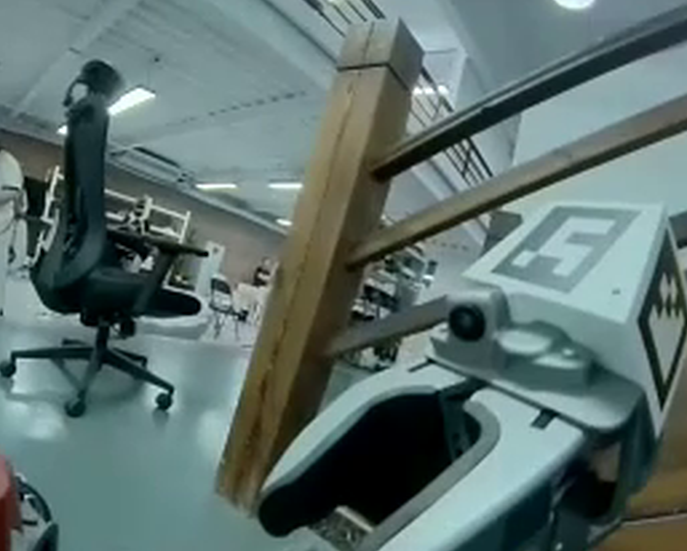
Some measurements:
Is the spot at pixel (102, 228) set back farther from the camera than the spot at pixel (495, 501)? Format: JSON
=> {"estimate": true}
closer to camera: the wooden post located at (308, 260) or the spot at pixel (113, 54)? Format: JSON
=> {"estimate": "wooden post located at (308, 260)"}
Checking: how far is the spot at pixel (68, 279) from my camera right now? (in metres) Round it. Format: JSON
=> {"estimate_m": 1.08}
